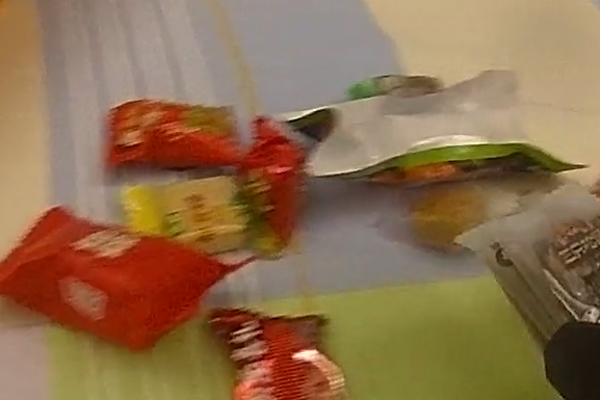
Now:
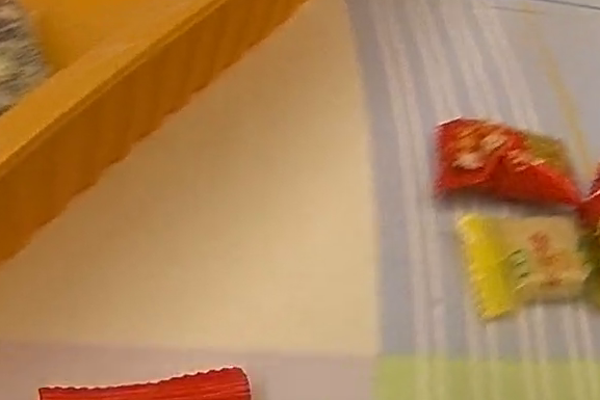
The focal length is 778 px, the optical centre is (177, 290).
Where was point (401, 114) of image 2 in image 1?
[80, 104]
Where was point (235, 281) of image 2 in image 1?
out of view
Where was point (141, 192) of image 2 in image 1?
out of view
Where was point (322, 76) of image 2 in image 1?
[8, 79]
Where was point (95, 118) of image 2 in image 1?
out of view
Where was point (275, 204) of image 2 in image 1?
out of view
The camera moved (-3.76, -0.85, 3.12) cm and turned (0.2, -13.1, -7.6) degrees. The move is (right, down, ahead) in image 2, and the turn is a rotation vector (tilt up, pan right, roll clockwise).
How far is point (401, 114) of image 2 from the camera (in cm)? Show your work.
Match in image 1: (80, 104)
Lens distortion: too large to triangulate
Estimated depth ≈ 24.6 cm
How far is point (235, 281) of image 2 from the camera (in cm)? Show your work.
Match in image 1: out of view, so can't triangulate
Estimated depth ≈ 20.9 cm
